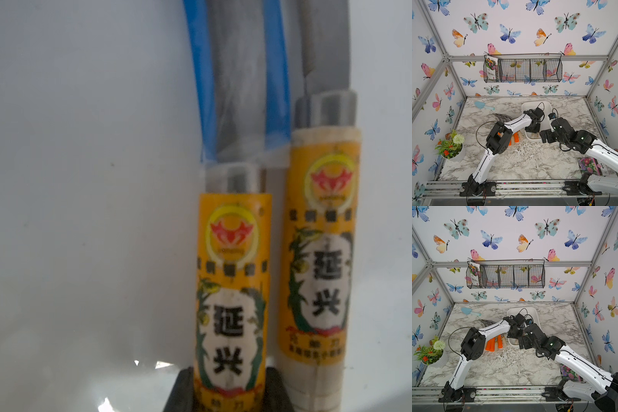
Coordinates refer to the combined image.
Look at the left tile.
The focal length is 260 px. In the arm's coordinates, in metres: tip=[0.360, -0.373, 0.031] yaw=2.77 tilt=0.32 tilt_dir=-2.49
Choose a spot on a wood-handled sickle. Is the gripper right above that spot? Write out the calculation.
Wood-handled sickle: at (232, 286)
Where the gripper would land: (218, 380)
Error right in the picture ≈ -0.001 m
Error up in the picture ≈ 0.043 m
Picture right, in the arm's axes = (cos(yaw), sin(yaw)) = (cos(2.77), sin(2.77)) = (-0.932, 0.363)
Picture up, in the arm's axes = (-sin(yaw), cos(yaw)) = (-0.363, -0.932)
Move = error right * picture right + error up * picture up = -0.001 * (-0.932, 0.363) + 0.043 * (-0.363, -0.932) = (-0.015, -0.040) m
New position = tip + move = (0.360, -0.373) + (-0.015, -0.040) = (0.345, -0.413) m
Distance to move = sqrt((-0.015)^2 + (-0.040)^2) = 0.043 m
Lined up (within 0.02 m)? 0.043 >= 0.02, so no
